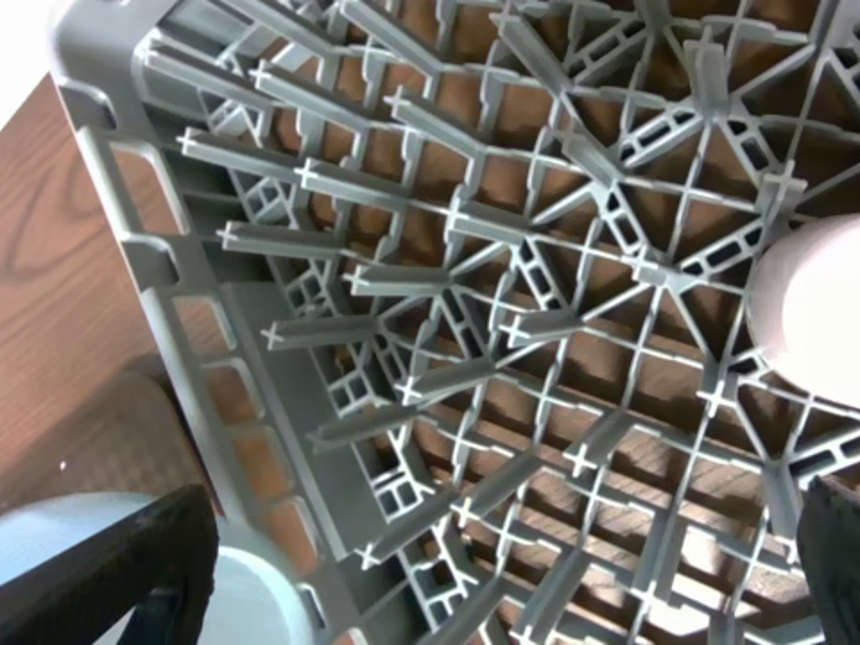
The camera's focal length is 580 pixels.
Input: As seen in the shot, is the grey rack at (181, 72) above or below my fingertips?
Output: Above
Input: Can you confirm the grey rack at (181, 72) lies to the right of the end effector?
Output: No
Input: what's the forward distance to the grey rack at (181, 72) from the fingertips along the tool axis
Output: Roughly 30.0 cm
